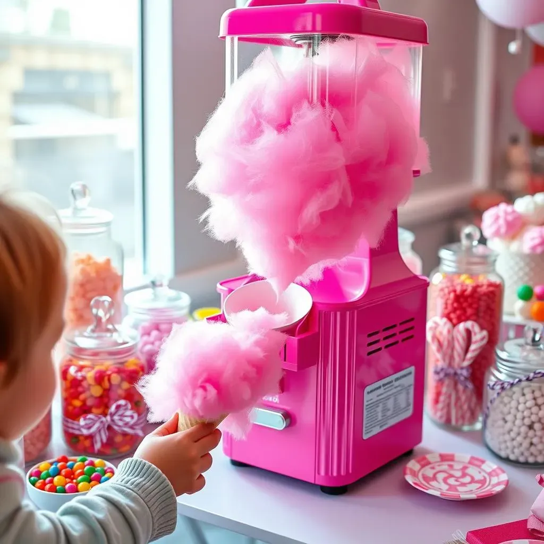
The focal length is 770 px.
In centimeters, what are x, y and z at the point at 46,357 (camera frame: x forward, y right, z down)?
(64, -19, 7)

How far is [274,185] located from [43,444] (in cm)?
54

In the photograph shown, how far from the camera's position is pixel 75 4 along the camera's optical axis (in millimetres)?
1537

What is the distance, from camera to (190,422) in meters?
0.77

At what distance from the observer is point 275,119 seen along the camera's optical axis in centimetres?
77

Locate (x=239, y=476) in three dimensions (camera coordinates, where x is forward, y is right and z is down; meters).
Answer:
(0.98, -0.04, 0.26)

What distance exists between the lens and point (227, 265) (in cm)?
157

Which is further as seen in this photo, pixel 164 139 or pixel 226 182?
pixel 164 139

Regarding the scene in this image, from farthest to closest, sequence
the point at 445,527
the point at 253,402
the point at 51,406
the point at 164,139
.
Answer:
the point at 164,139 > the point at 51,406 > the point at 445,527 > the point at 253,402

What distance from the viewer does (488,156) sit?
2873 millimetres

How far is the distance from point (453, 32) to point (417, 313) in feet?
5.83

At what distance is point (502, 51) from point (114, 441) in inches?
96.9

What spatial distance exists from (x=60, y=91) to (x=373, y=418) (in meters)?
1.60

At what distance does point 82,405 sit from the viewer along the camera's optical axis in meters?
1.03

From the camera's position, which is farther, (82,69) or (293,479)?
(82,69)

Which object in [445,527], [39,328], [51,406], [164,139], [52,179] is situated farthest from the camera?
[52,179]

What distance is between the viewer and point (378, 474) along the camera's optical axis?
3.30 feet

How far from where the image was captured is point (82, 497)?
0.70m

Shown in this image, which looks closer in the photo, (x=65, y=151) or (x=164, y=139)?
(x=164, y=139)

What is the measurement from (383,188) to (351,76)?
118 millimetres

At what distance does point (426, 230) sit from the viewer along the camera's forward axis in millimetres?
2451

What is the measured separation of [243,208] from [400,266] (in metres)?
0.29

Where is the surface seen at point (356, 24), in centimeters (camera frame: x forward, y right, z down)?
(79, 9, -25)
